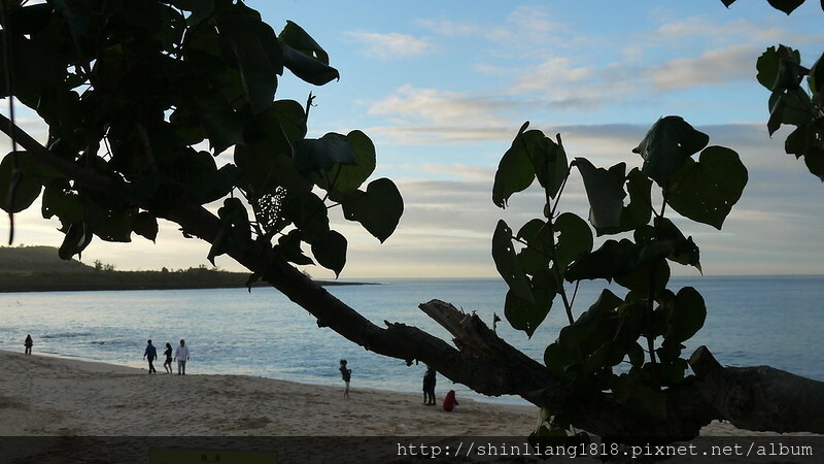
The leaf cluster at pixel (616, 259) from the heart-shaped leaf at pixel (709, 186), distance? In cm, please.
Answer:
Around 17.4 cm, point to point.
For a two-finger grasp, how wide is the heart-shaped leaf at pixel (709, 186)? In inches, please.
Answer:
Looks like 4.7 in.
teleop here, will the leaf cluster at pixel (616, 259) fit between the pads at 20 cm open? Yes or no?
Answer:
No
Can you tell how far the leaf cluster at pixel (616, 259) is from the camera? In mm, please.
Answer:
Looks like 1612 mm.
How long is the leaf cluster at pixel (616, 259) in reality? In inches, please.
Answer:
Around 18.7 in, longest side.
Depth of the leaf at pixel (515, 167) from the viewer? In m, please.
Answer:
About 1.622 m.
